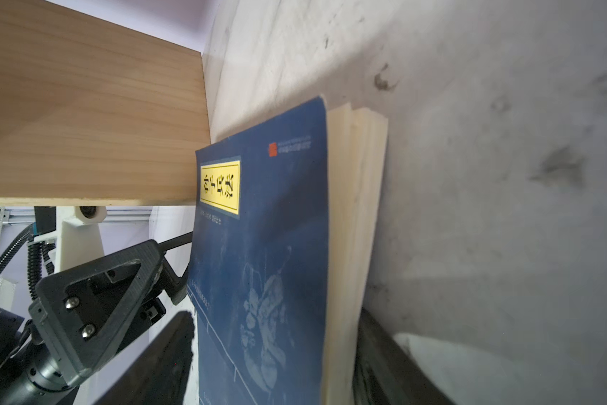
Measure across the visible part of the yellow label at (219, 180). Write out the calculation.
Physical span ≈ 3.0 cm
Edges: (219, 208), (220, 163)
Span in pixels = √((220 - 219)² + (208 - 163)²) = 45 px
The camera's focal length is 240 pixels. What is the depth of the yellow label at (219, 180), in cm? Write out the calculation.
Distance from the camera = focal length · physical span / span in pixels = 240 · 3.0 / 45 = 16.0 cm
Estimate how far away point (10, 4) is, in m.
0.219
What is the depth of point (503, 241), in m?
0.062
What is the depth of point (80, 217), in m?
0.216
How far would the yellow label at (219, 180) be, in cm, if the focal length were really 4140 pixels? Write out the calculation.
Distance from the camera = focal length · physical span / span in pixels = 4140 · 3.0 / 45 = 276.0 cm
